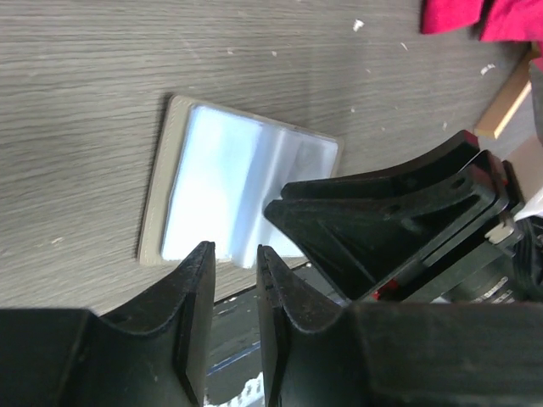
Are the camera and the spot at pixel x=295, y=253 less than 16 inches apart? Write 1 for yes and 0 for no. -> 1
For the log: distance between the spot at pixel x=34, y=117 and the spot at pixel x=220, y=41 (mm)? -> 109 millimetres.
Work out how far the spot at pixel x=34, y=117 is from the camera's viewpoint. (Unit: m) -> 0.162 metres.
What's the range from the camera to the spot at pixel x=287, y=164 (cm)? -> 26.7 centimetres.
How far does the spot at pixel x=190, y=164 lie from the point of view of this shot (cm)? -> 22.2 centimetres.
